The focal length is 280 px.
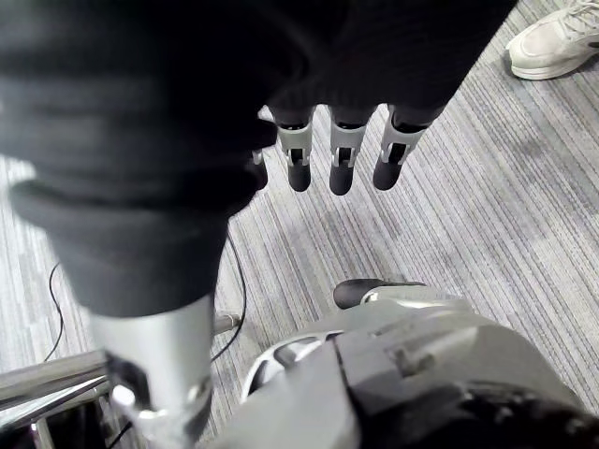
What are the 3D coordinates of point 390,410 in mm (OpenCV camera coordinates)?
(34, 61, 99)

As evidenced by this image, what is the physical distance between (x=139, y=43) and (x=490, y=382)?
0.139m

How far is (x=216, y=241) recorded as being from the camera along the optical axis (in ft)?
0.217

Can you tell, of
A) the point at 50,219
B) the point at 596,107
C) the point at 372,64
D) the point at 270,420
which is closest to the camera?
the point at 50,219

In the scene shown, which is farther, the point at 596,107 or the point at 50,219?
the point at 596,107

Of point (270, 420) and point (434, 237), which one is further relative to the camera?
point (434, 237)

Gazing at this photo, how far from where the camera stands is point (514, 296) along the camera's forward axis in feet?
1.584

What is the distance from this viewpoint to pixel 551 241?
0.476 m

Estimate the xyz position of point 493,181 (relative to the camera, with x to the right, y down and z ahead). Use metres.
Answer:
(0.361, -0.098, 0.509)

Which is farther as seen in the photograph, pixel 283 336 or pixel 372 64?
pixel 283 336

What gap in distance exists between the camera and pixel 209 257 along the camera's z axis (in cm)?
6.6

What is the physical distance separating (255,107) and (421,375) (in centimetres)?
11.1

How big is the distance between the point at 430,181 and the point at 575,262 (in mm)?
263

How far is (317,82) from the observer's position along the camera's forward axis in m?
0.085

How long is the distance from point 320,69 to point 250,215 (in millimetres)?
572

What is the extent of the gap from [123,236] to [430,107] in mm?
105

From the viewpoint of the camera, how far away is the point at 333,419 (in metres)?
0.097

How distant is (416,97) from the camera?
0.310 feet

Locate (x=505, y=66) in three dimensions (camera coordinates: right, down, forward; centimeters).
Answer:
(39.5, -31.3, 52.1)

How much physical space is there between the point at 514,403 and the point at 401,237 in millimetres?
473

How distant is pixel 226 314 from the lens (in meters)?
0.631

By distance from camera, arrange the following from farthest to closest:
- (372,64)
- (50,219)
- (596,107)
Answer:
1. (596,107)
2. (372,64)
3. (50,219)

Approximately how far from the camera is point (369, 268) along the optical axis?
0.553m
